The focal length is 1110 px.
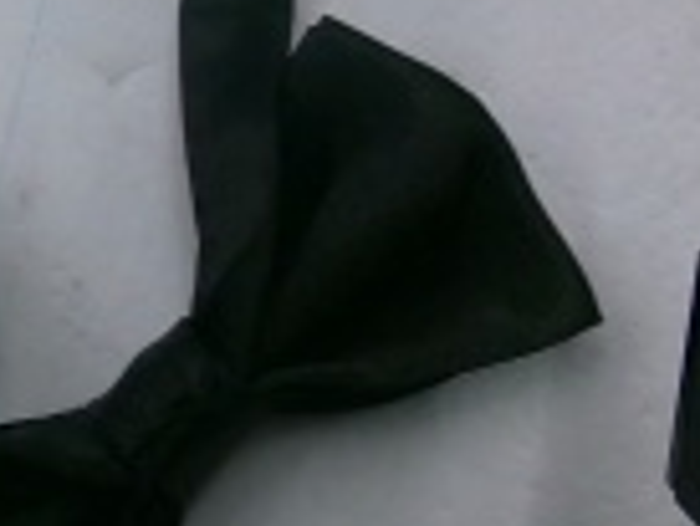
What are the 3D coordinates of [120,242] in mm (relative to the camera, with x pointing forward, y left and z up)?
(141, 30, 3)

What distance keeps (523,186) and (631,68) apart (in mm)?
24

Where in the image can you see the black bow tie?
[252,344]

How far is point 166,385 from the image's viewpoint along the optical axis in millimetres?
122

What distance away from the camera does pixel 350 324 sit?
125 mm

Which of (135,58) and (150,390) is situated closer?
(150,390)

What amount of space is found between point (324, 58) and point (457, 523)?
0.055 metres

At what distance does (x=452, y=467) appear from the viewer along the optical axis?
13.0cm

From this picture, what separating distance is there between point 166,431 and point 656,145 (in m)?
0.066

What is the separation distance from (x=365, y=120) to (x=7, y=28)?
0.058m

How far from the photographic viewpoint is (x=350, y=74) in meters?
0.128

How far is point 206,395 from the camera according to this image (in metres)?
0.122

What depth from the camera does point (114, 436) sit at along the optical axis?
0.396 feet

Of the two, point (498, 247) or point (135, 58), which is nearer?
point (498, 247)

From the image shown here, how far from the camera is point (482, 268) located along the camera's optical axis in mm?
126

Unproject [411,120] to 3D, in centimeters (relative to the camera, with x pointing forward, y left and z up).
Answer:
(12.4, -0.6, 1.6)

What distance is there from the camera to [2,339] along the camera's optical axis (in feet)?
0.460
